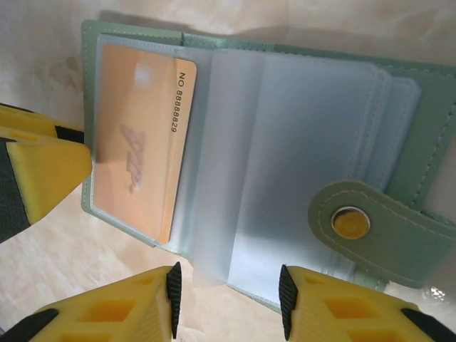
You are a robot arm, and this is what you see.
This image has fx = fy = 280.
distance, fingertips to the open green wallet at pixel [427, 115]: 0.080 m
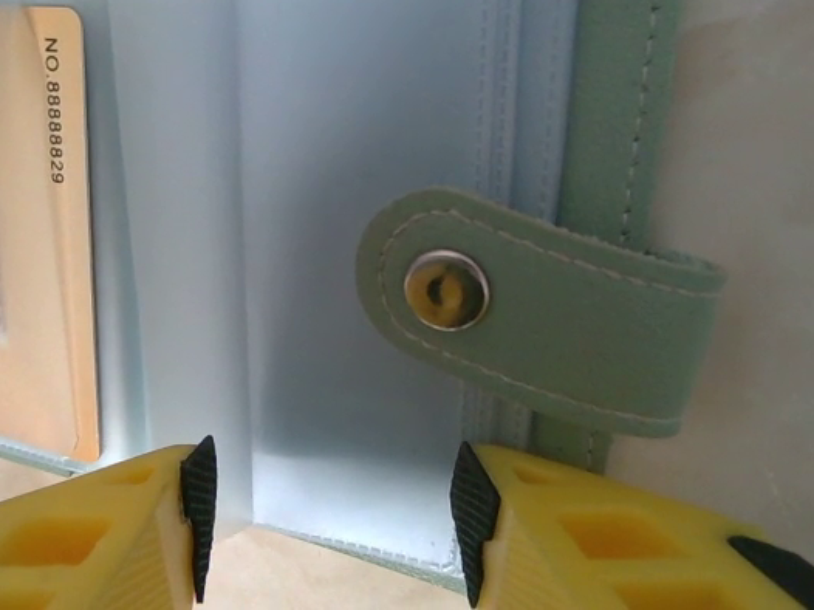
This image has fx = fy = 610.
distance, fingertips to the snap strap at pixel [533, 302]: 0.041 m
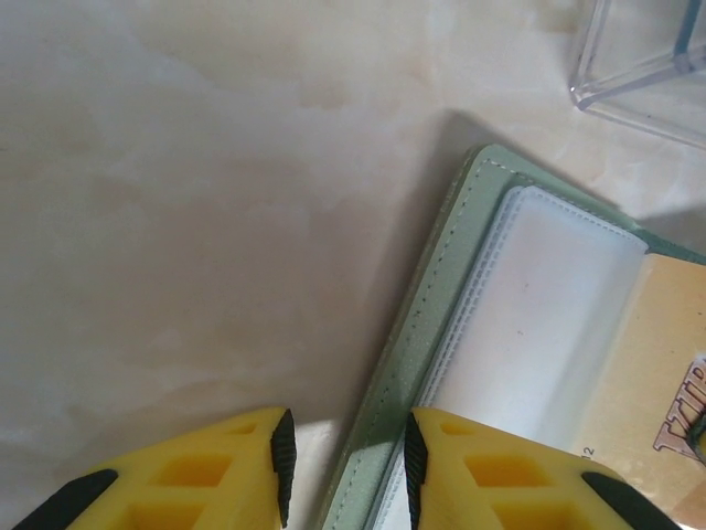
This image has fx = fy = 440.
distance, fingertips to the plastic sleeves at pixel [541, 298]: 0.056 m
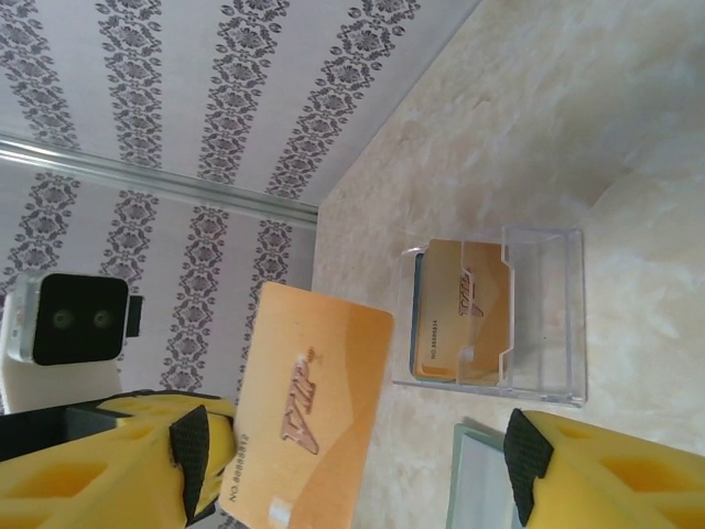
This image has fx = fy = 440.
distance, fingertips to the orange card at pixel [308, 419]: 0.054 m
